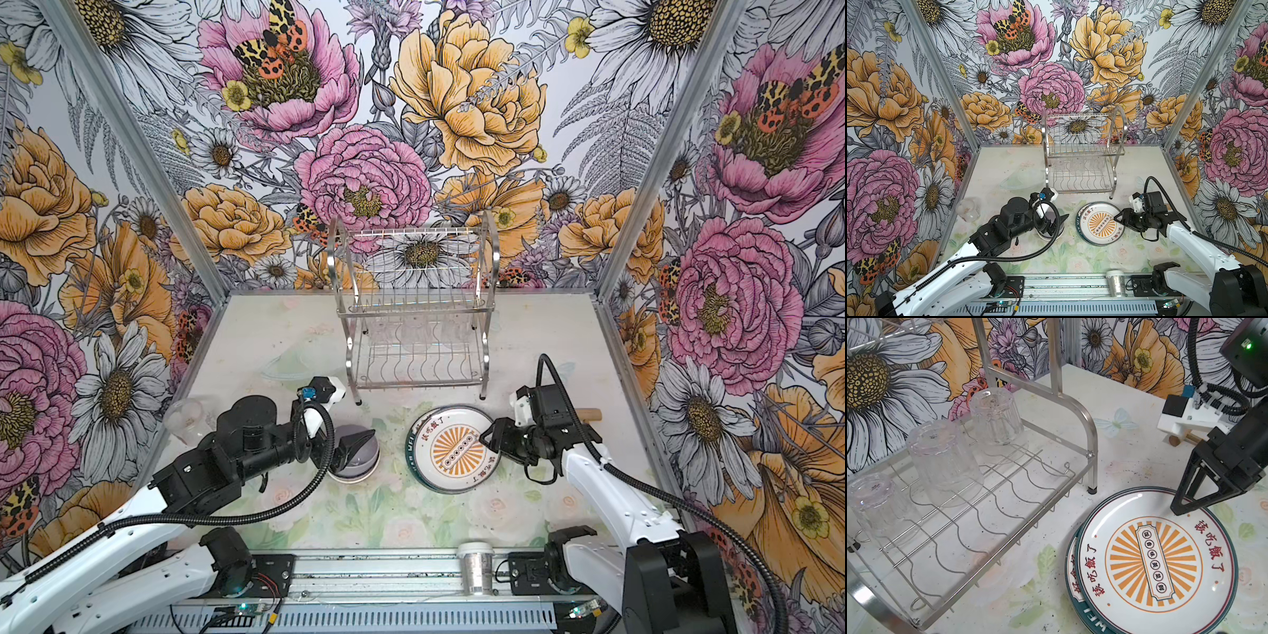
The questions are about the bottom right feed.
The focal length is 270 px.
Q: How far away from the viewer does the spot at (957, 327) sit? Tell me briefly.
A: 62 centimeters.
Q: What distance separates the spot at (1251, 618) from the camera? Tell me briefly.
A: Approximately 31 centimeters.
Q: Tell me the distance between the camera and the spot at (1242, 488). Tell me briefly.
A: I'd say 28 centimeters.
Q: I want to know how far the spot at (1079, 361) is from the camera. Tell me briefly.
A: Approximately 91 centimeters.
Q: For the spot at (1124, 368) and the spot at (1226, 560), how much farther from the camera is the first? Tell me briefly.
A: Depth difference is 49 centimeters.
Q: How far is the spot at (1105, 631) from me, looking through this camera? Tell me briefly.
A: Looks like 29 centimeters.
Q: Give the 3D distance separating the spot at (1242, 488) and the spot at (1251, 618). Tell me briefly.
A: I get 16 centimeters.
